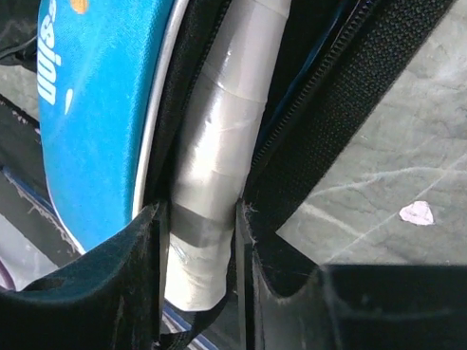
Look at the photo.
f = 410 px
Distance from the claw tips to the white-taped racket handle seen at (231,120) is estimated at 4.1 cm.
